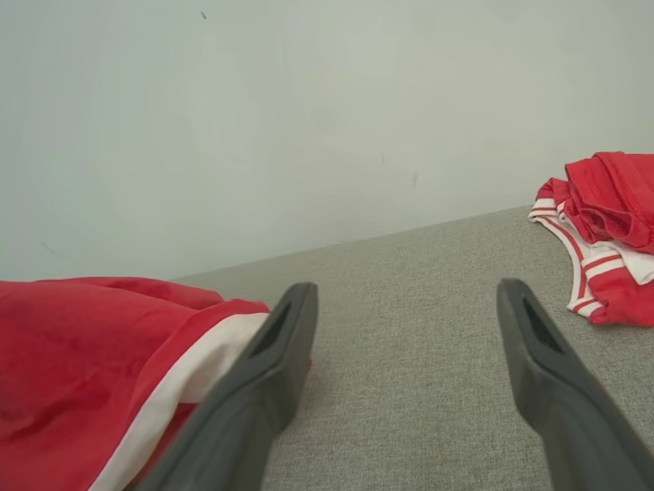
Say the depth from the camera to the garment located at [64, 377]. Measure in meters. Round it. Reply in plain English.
The camera sees the garment located at [64, 377] at a depth of 0.24 metres.

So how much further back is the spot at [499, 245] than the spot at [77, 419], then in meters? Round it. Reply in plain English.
In this image, the spot at [499, 245] is behind the spot at [77, 419] by roughly 0.10 metres.

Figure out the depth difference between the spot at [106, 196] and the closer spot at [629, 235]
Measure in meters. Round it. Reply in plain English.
The spot at [106, 196] sits deeper in the scene than the spot at [629, 235], by 0.46 metres.

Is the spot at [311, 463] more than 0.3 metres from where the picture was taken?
no

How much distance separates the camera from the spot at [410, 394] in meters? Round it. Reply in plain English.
In camera coordinates, the spot at [410, 394] has a depth of 0.23 metres.

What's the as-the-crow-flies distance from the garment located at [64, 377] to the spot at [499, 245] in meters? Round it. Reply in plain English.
Between the garment located at [64, 377] and the spot at [499, 245], the distance is 0.28 metres.

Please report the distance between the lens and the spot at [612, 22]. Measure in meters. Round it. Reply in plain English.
The spot at [612, 22] appears at a camera distance of 0.42 metres.

